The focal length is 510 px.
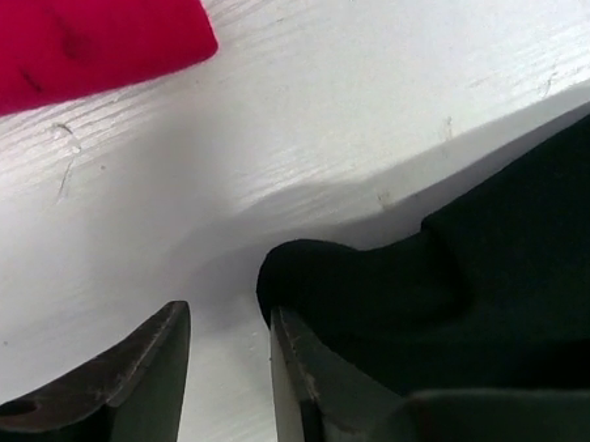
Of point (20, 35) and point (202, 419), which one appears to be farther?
point (202, 419)

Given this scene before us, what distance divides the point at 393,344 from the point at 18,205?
0.403ft

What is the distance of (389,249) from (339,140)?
38 mm

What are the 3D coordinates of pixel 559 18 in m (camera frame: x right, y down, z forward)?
(0.080, -0.061, 0.166)

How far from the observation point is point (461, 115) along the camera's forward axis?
16.7 cm

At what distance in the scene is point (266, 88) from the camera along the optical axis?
15.1cm

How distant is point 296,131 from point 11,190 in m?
0.09

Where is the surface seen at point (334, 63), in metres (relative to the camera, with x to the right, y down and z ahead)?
(0.011, -0.046, 0.154)

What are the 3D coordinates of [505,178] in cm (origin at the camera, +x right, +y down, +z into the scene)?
(6.6, -1.3, 16.8)

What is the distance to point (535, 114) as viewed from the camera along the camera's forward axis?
0.567 ft

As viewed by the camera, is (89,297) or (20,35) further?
(89,297)

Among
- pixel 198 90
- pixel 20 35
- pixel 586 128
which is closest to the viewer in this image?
pixel 20 35

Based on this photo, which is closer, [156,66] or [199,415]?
[156,66]

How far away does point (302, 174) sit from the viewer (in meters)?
0.16

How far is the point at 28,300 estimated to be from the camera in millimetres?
152

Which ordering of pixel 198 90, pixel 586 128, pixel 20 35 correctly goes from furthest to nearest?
pixel 586 128
pixel 198 90
pixel 20 35

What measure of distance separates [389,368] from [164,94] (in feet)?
0.36

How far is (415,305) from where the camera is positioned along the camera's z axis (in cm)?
16.1

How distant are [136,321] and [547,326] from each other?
135 mm

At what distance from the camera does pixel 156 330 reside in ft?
0.38

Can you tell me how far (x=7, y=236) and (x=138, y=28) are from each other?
74mm

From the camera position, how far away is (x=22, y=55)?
0.12 meters

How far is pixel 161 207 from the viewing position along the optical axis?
15.4 cm
